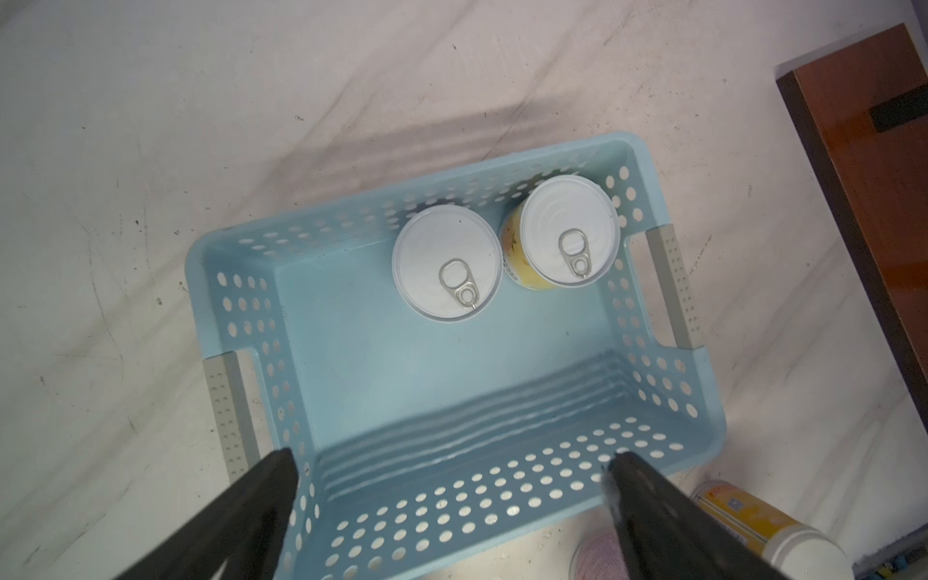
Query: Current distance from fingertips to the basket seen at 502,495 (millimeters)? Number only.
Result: 153
